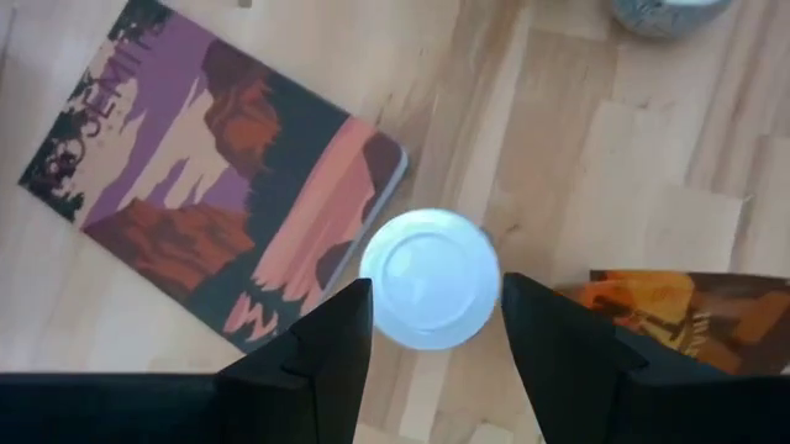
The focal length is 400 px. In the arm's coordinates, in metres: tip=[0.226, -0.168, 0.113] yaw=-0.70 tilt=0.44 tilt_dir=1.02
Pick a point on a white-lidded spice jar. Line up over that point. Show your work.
White-lidded spice jar: at (430, 278)
Going straight down, the gripper lands at: (434, 290)
Error right in the picture: about -0.001 m
Error up in the picture: about 0.004 m
Picture right, in the arm's axes = (cos(yaw), sin(yaw)) = (cos(-0.70), sin(-0.70)) = (0.765, -0.644)
Picture up, in the arm's axes = (-sin(yaw), cos(yaw)) = (0.644, 0.765)
Move = error right * picture right + error up * picture up = -0.001 * (0.765, -0.644) + 0.004 * (0.644, 0.765) = (0.002, 0.004) m
Target = tip + move = (0.226, -0.168) + (0.002, 0.004) = (0.228, -0.164) m
Distance to move = sqrt(0.002^2 + 0.004^2) = 0.004 m
Already lined up (within 0.02 m)? 0.004 < 0.02, so yes
